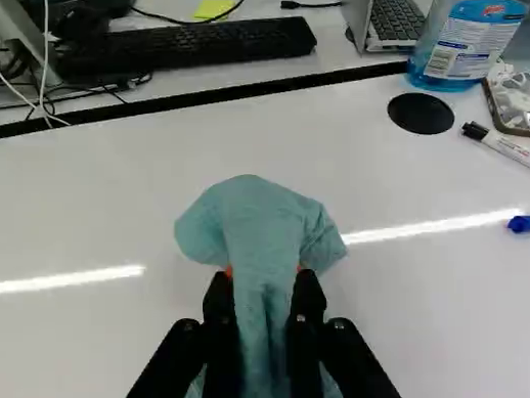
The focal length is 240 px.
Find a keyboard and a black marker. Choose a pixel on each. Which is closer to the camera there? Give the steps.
Keyboard: pixel (184, 48), depth ~ 39.9 cm
Black marker: pixel (506, 147), depth ~ 29.3 cm
Compare the depths: 29.3 < 39.9
Answer: black marker
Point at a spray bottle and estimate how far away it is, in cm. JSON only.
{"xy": [468, 34], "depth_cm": 29.6}
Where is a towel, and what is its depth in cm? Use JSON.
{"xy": [268, 223], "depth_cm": 14.7}
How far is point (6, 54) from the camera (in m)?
0.42
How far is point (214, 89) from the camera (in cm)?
39.4
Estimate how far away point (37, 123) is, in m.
0.39
